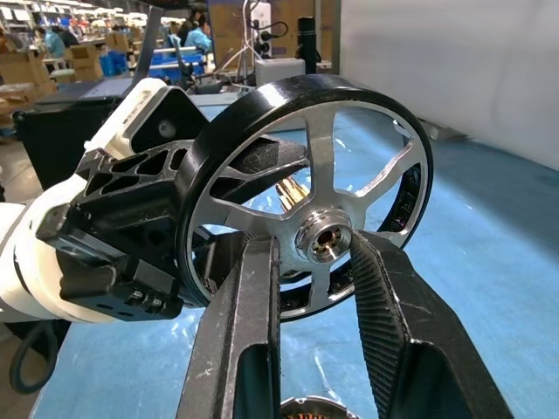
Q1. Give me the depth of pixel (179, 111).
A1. Roughly 6.4 in.

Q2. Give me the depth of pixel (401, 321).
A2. Roughly 2.5 in.

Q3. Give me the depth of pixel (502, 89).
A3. Roughly 27.4 in.

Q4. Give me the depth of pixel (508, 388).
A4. Roughly 10.9 in.

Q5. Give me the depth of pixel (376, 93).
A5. Roughly 3.5 in.

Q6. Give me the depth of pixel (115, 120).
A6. Roughly 6.2 in.

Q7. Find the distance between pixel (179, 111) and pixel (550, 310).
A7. Roughly 16.1 in.

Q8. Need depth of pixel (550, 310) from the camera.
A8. Roughly 13.8 in.

